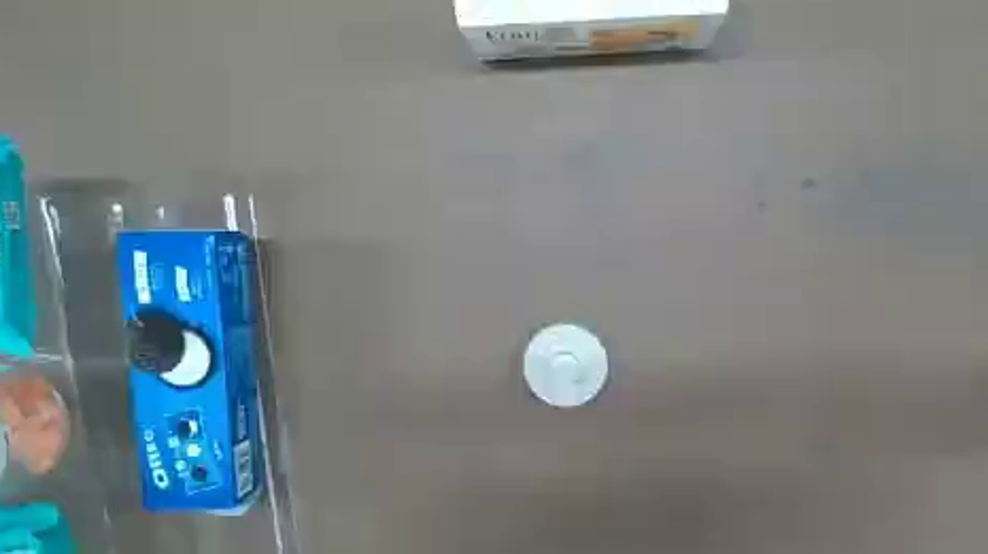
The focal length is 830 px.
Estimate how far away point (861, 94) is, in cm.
56.7
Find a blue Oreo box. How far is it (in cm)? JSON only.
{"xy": [188, 281], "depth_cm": 49.6}
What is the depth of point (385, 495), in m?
0.606
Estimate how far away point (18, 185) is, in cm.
46.8
